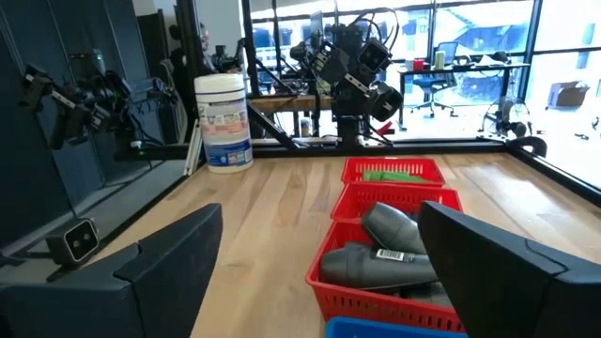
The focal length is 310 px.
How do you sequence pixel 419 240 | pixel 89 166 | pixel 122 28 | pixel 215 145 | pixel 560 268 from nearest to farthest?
pixel 560 268 → pixel 419 240 → pixel 215 145 → pixel 89 166 → pixel 122 28

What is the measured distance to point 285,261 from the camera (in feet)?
1.26

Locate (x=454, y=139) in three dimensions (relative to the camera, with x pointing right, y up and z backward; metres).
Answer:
(0.397, 0.075, -0.774)

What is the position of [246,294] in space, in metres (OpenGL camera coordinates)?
(-0.058, -0.139, -0.337)

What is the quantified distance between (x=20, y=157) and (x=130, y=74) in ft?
4.46

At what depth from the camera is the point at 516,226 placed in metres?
0.42

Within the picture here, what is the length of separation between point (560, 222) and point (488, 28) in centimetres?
415.3

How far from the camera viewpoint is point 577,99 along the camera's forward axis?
3.60 metres

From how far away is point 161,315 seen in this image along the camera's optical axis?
0.07 m

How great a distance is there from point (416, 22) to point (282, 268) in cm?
423.4

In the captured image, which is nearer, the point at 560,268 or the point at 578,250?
the point at 560,268

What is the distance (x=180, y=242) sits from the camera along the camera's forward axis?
0.249ft

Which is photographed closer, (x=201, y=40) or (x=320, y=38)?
(x=320, y=38)

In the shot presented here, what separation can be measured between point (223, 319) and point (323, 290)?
119 mm

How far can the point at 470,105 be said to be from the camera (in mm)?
3899

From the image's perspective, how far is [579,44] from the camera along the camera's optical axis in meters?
3.49

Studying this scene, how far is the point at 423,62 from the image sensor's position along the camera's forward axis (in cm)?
393.1
